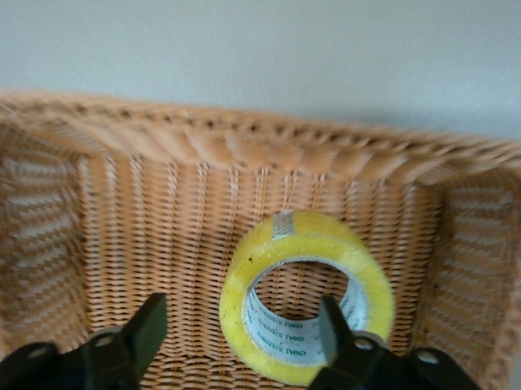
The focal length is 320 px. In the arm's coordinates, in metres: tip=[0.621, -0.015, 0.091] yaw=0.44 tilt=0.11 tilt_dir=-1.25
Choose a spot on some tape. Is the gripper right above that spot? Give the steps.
Tape: pixel (281, 347)
Spot straight below the gripper: (247, 287)
Error right in the picture ≈ 0.021 m
Error up in the picture ≈ -0.054 m
Picture right, in the arm's axes = (cos(yaw), sin(yaw)) = (cos(0.44), sin(0.44)) = (0.905, 0.426)
Picture up, in the arm's axes = (-sin(yaw), cos(yaw)) = (-0.426, 0.905)
Move = error right × picture right + error up × picture up = 0.021 × (0.905, 0.426) + (-0.054) × (-0.426, 0.905) = (0.042, -0.040) m
Goal = tip + move = (0.621, -0.015) + (0.042, -0.040) = (0.663, -0.055) m
Distance to move = √(0.042² + (-0.040)²) = 0.058 m
Lined up (within 0.02 m)? 0.058 ≥ 0.02, so no
